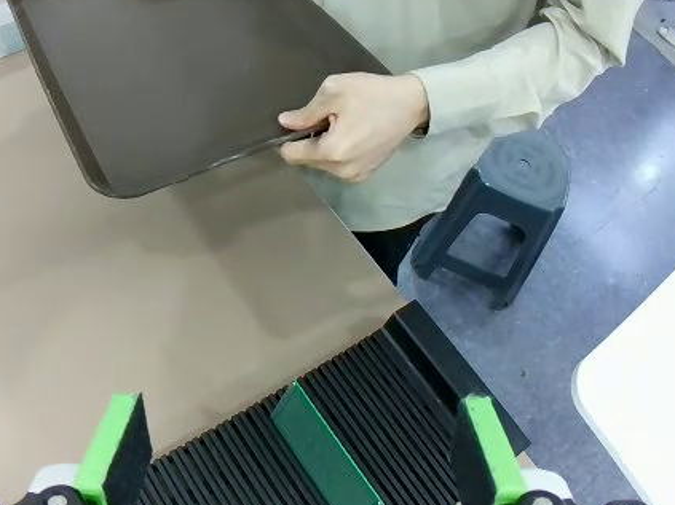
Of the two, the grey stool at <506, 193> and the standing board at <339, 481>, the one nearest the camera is the standing board.
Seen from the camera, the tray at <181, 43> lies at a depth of 532 millimetres.
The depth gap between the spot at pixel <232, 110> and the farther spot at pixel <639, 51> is 2080 millimetres.
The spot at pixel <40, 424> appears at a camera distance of 466 millimetres.
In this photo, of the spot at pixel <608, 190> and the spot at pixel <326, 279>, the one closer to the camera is the spot at pixel <326, 279>.
